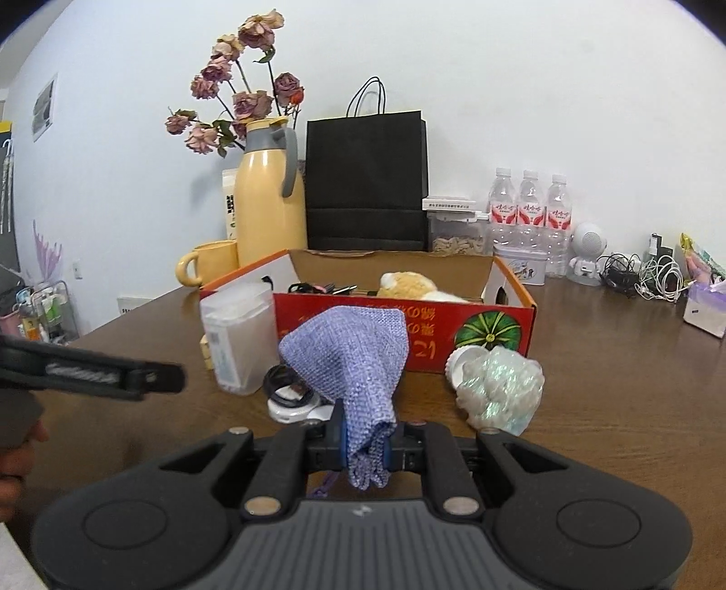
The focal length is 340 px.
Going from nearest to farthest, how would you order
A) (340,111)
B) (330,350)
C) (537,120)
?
1. (330,350)
2. (537,120)
3. (340,111)

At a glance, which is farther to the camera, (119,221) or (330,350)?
(119,221)

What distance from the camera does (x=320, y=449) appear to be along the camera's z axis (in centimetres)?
9.0

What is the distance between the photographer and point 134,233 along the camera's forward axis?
0.997 metres

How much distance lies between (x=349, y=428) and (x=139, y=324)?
478mm

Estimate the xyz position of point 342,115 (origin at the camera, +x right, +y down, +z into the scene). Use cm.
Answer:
(-5.3, -50.2, 68.7)

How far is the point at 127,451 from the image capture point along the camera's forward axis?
0.652 ft

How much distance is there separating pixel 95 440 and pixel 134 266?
3.657ft

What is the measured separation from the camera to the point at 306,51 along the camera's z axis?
2.074 ft

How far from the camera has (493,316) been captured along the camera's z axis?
10.54 inches

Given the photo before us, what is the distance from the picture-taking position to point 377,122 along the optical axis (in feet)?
1.915

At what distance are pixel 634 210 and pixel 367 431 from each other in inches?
33.11

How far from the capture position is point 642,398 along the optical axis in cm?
24.0

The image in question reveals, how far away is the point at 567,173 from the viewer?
0.597 m

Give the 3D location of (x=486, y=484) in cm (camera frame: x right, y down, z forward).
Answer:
(3.2, 4.1, 7.7)

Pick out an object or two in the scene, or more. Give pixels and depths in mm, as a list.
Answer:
- black paper bag (368,182): 636 mm
- brown worktop (590,409): 239 mm
- orange-and-white plush toy (409,284): 325 mm
- yellow thermos jug (270,204): 557 mm
- yellow mug (209,268): 599 mm
- purple knitted cloth (347,363): 139 mm

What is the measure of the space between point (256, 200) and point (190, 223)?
1.676 ft

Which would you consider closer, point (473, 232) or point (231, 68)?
point (473, 232)
